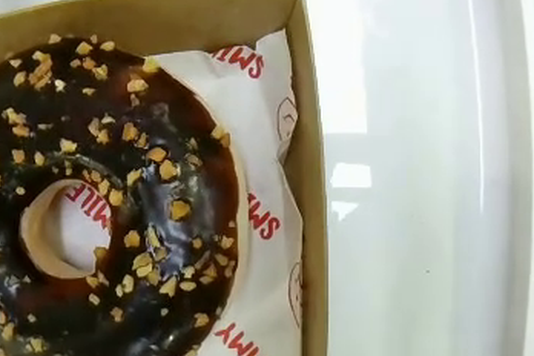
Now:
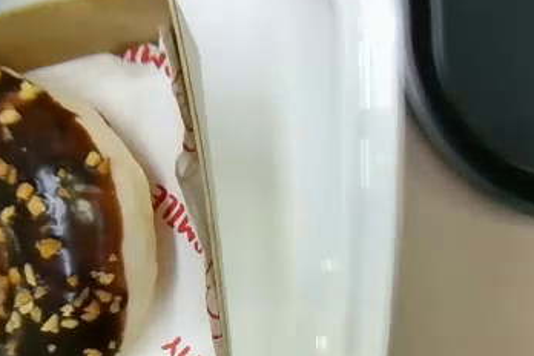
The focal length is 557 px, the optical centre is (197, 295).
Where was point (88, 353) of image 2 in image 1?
moved
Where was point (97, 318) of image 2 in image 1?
moved
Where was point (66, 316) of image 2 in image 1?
moved
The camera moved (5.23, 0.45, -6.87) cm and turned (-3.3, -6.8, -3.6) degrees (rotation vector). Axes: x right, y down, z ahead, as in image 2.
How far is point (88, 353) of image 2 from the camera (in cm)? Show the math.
In image 1: it moved, so can't triangulate
Estimated depth ~ 12.6 cm
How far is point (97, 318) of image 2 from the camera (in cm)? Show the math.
In image 1: it moved, so can't triangulate
Estimated depth ~ 12.3 cm
